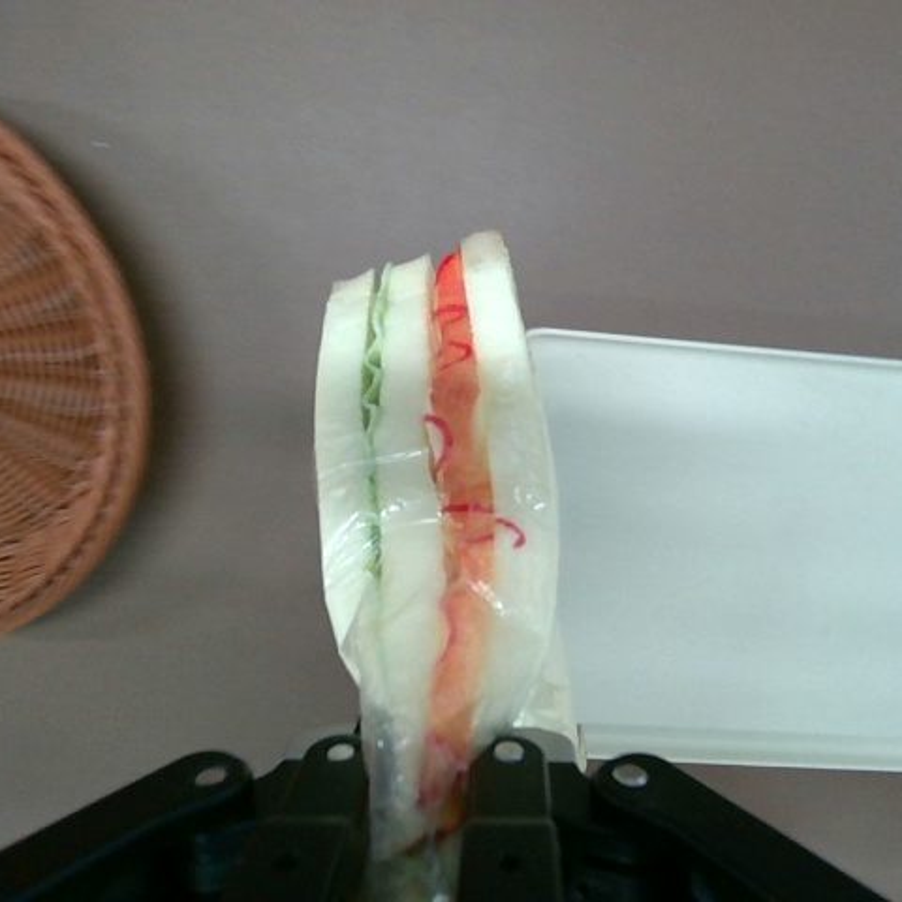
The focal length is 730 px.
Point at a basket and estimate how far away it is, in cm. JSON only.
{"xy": [21, 386], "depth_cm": 38.4}
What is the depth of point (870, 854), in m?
0.50
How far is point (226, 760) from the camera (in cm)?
11.3
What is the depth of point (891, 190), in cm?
39.8
